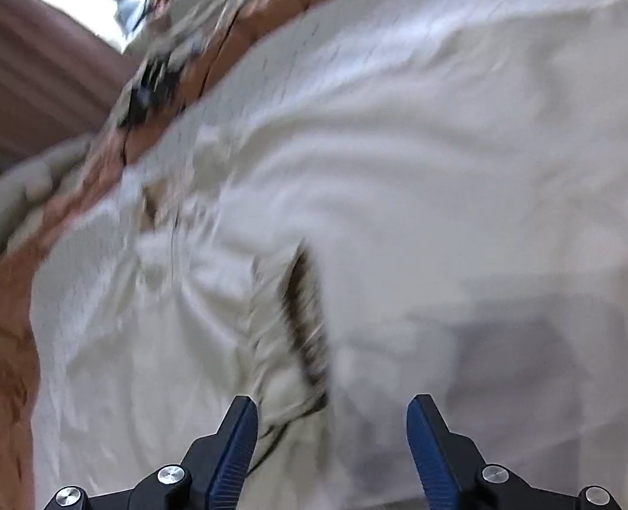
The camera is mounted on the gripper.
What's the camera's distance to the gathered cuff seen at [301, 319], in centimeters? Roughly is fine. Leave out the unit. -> 22
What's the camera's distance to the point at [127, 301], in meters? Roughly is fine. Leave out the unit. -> 0.39
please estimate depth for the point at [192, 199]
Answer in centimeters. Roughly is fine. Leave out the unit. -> 40
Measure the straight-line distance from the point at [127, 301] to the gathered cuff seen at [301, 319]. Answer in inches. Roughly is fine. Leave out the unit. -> 11
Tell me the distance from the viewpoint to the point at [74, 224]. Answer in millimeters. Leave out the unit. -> 595
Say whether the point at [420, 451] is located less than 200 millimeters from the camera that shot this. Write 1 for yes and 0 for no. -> 1
